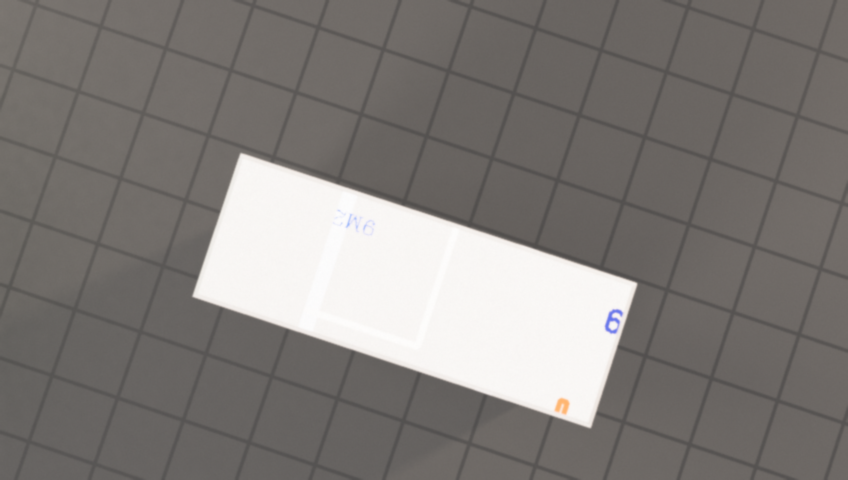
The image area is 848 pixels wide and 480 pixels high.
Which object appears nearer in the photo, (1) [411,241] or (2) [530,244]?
(1) [411,241]

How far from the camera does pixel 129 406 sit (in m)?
0.321

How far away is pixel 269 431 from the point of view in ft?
1.054

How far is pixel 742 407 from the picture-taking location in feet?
1.054

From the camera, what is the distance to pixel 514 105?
32.4 cm

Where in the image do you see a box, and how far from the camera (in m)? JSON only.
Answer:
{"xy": [415, 290], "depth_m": 0.231}

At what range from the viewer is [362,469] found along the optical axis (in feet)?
1.052

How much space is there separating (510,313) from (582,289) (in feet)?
0.042

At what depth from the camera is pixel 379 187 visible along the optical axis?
1.061 feet

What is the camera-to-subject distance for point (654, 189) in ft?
1.061

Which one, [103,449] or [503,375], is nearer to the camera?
[503,375]

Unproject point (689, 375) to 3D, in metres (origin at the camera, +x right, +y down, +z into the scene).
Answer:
(0.062, 0.032, 0.322)

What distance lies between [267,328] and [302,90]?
0.057 m

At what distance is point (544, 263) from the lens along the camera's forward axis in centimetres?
23.2

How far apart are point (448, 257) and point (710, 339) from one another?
0.112m

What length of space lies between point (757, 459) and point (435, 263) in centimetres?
12.6

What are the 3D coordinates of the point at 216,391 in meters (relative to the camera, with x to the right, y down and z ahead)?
(-0.049, 0.036, 0.322)

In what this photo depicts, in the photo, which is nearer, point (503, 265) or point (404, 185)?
point (503, 265)
